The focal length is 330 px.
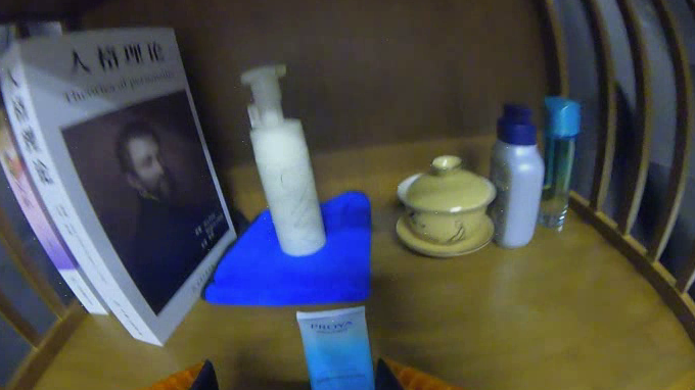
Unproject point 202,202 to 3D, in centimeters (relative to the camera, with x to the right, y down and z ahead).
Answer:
(-12.9, 0.6, 28.2)

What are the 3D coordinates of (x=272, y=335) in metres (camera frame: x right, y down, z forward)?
(-0.051, 0.114, 0.214)

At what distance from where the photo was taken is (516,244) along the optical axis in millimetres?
272

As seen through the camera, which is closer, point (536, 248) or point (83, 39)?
point (83, 39)

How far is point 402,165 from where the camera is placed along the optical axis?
0.37m

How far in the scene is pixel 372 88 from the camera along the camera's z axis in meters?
0.33

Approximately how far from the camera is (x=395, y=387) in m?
0.11

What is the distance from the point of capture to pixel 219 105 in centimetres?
32.4

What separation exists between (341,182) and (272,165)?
138mm

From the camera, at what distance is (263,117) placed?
0.790ft

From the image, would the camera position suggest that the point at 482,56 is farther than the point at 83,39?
Yes

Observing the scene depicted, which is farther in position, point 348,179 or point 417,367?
point 348,179

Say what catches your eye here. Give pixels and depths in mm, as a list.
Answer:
- plain brown wooden back panel (365,42): 304 mm
- wooden countertop (549,328): 186 mm

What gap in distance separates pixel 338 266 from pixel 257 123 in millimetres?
143

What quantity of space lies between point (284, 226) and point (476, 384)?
0.20m

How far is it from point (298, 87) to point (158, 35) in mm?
151

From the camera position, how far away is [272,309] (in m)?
0.24

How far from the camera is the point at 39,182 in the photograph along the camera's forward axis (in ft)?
0.45
